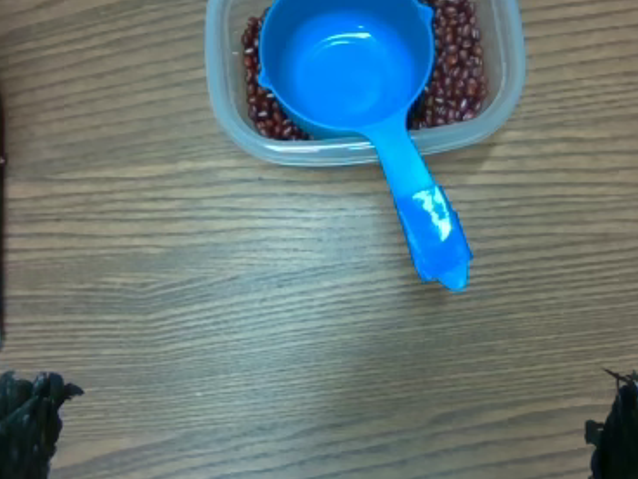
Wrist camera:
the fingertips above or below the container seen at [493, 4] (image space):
below
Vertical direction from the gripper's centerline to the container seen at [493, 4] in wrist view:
up
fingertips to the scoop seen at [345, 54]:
26.3 cm
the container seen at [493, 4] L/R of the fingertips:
right
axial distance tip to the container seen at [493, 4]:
24.2 cm
